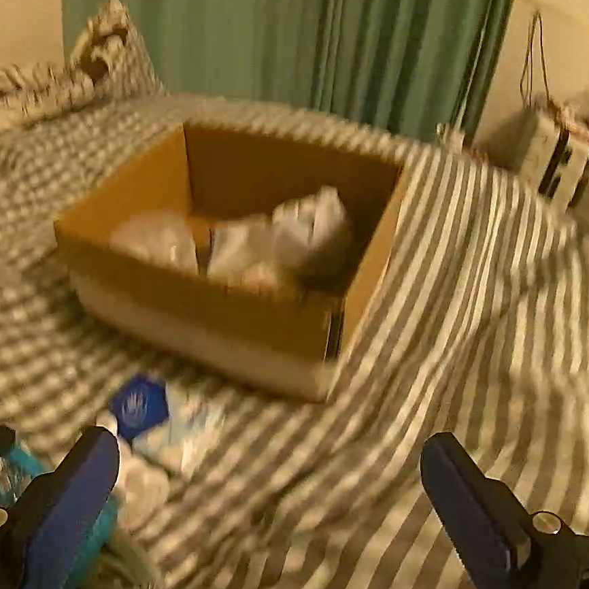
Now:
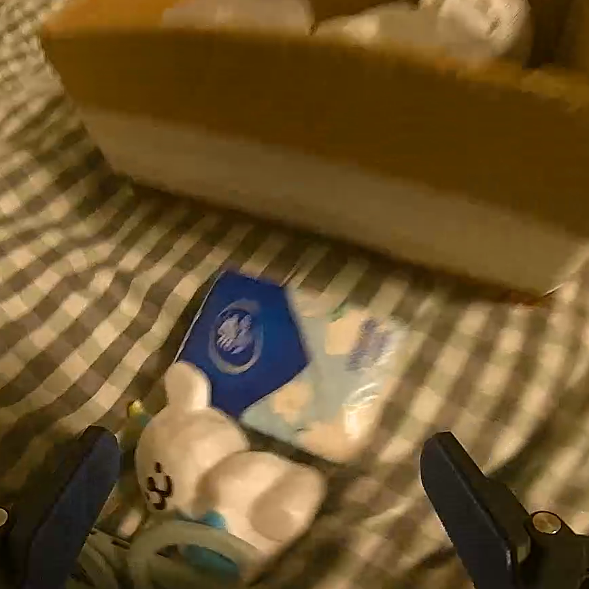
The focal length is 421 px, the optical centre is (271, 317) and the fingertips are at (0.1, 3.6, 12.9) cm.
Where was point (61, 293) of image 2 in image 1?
[47, 374]
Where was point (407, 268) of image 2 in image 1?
[238, 382]
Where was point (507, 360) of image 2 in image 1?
[289, 433]
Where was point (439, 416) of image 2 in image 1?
[241, 460]
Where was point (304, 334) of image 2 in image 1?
[168, 408]
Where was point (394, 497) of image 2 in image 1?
[209, 499]
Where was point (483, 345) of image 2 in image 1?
[275, 425]
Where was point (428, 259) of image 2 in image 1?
[248, 378]
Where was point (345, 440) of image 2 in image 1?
[181, 461]
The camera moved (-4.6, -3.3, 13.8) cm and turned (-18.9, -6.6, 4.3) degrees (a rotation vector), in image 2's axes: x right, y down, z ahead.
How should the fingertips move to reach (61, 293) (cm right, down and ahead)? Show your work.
In image 1: (47, 374)
Lens distortion: too large to triangulate
Depth by eye ≈ 16.6 cm
Right of the camera ≈ -9.1 cm
Down from the camera ≈ -1.1 cm
From the fingertips = (right, down, depth) − fingertips = (-9.1, -1.1, 16.6) − (0.1, 3.6, 12.9) = (-9.2, -4.7, 3.7) cm
Between the fingers? no
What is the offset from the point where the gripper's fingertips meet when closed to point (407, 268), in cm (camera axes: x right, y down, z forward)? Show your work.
In image 1: (238, 382)
Lens distortion: small
Without the rotation = (238, 382) rotated by (18.9, 6.6, -4.3) degrees = (287, 242)
Disparity in x = 287 − 407 = -120 px
Pixels from centre = 287 − 271 = 16 px
Depth = (focal length × move right − pixels from centre × move ahead) ÷ disparity = (421 × (-4.6) − 16 × 13.8) ÷ (-120) = (-1936.6 − 220.8) ÷ (-120) = -2157.4 ÷ (-120) = 18.0 cm
Right of the camera ≈ 6.1 cm
Down from the camera ≈ -2.2 cm
From the fingertips = (right, down, depth) − fingertips = (6.1, -2.2, 18.0) − (0.1, 3.6, 12.9) = (6.0, -5.8, 5.1) cm
Between the fingers? no
